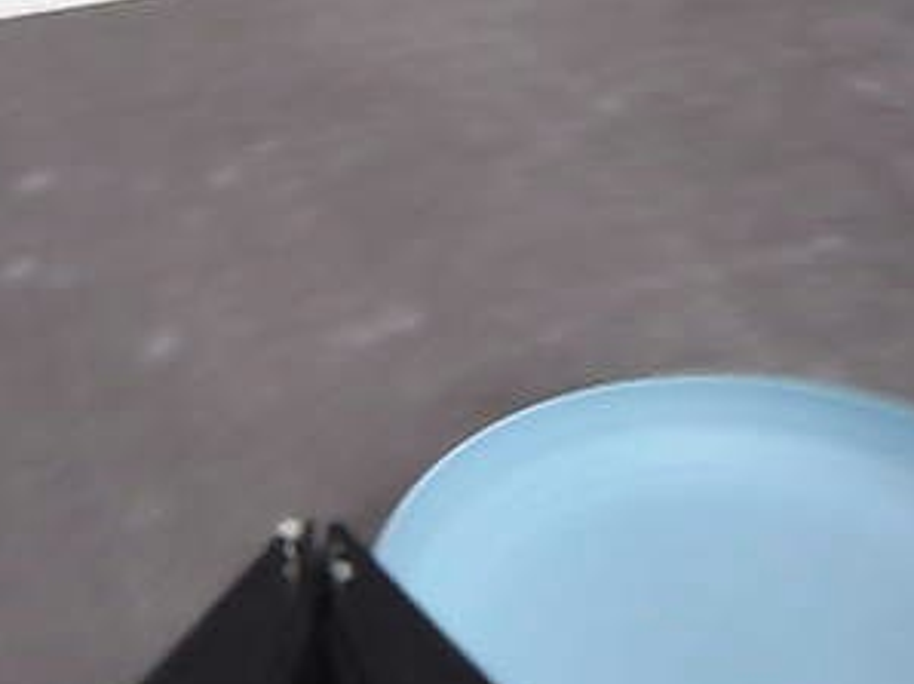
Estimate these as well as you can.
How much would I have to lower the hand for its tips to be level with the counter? I'd estimate 18.4 centimetres.
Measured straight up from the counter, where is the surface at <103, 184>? Its height is 0.0 centimetres.
